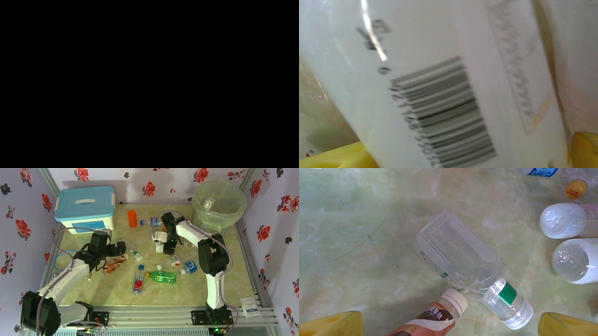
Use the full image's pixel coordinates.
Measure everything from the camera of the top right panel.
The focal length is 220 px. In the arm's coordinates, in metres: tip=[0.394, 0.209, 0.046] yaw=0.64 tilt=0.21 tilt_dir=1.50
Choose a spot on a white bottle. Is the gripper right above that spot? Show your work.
White bottle: at (436, 53)
Going straight down, the gripper lands at: (472, 108)
Gap right in the picture ≈ -0.012 m
Gap up in the picture ≈ 0.050 m
Picture right, in the arm's axes = (cos(yaw), sin(yaw)) = (cos(0.64), sin(0.64)) = (0.802, 0.597)
Picture up, in the arm's axes = (-sin(yaw), cos(yaw)) = (-0.597, 0.802)
Move = gap right × picture right + gap up × picture up = -0.012 × (0.802, 0.597) + 0.050 × (-0.597, 0.802) = (-0.039, 0.033) m
Target = tip + move = (0.394, 0.209) + (-0.039, 0.033) = (0.355, 0.242) m
Distance to move = √((-0.039)² + 0.033²) = 0.051 m
Lined up (within 0.02 m)? 0.051 ≥ 0.02, so no
